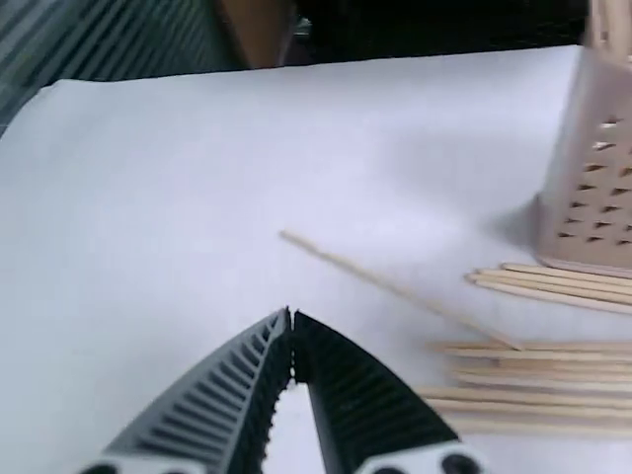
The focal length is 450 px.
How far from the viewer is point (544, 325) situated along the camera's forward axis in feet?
0.87

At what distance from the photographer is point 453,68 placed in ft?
1.31

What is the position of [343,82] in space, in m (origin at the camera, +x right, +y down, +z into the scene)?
(0.035, -0.138, 0.418)

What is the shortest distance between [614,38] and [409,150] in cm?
17.1

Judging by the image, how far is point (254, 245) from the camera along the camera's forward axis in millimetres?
329

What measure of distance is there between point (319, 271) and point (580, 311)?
0.16 meters

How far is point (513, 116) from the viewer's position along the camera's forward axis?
0.35 meters

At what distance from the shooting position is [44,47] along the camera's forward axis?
21.48 inches

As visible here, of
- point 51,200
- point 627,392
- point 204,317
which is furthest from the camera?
point 51,200

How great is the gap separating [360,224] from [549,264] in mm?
122

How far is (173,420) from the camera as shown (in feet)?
0.29

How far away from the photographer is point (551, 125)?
13.42 inches

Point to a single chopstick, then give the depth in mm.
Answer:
[396,289], 290 mm

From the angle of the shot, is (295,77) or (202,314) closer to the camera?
(202,314)

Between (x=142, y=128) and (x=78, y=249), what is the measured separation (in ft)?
0.46

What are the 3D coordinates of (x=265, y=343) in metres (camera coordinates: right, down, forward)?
(-0.011, 0.029, 0.118)

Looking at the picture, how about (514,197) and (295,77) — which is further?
(295,77)

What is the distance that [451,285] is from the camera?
0.29m
